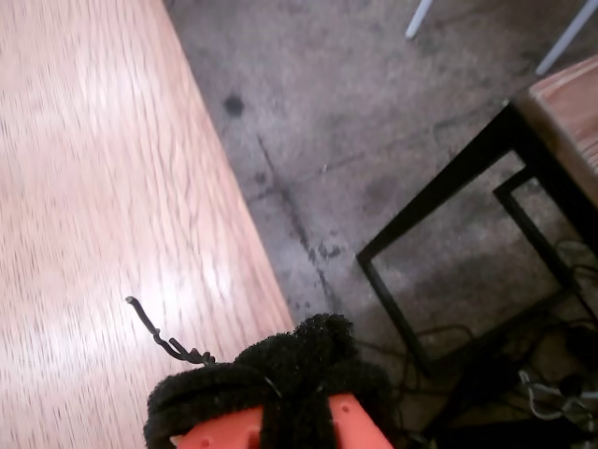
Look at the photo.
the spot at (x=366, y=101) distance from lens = 82 cm.
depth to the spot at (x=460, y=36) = 87 cm.
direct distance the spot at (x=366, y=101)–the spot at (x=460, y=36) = 34 cm.
